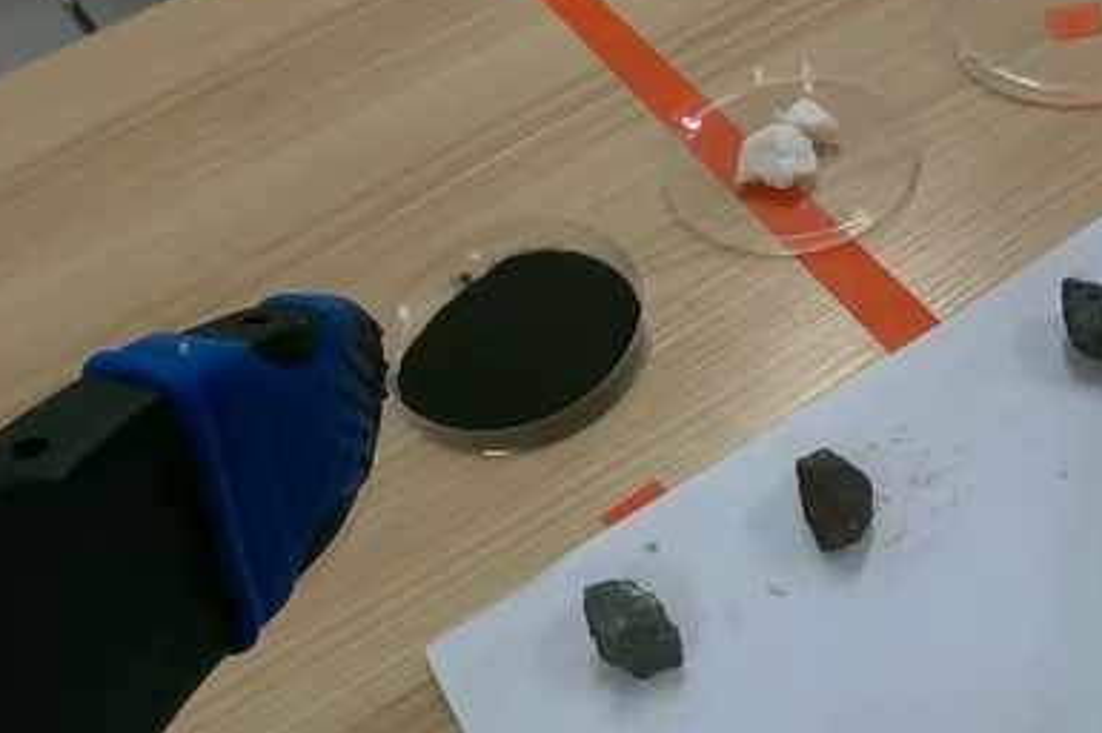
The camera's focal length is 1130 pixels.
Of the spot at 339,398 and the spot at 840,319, the spot at 339,398 is higher.
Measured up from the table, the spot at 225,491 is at 0.209 m.
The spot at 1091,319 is 0.018 m above the table.
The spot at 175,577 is 0.209 m above the table.
